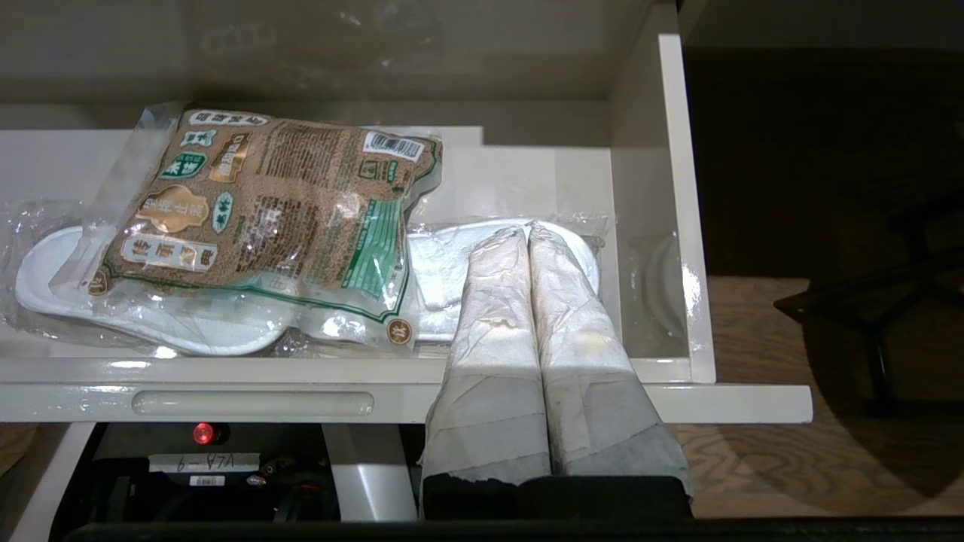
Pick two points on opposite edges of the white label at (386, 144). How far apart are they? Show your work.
Real size ≈ 5.3 cm
Endpoints: (364, 140), (421, 152)
Apparent size = √((421 - 364)² + (152 - 140)²) = 58 px
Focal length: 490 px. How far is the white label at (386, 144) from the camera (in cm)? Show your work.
Depth = focal length · real size / apparent size = 490 · 5.3 / 58 = 44.8 cm
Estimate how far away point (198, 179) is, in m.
0.420
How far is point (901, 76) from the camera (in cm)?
97.7
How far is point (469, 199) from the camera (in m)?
0.475
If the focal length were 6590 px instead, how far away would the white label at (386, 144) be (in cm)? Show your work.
Depth = focal length · real size / apparent size = 6590 · 5.3 / 58 = 602.2 cm
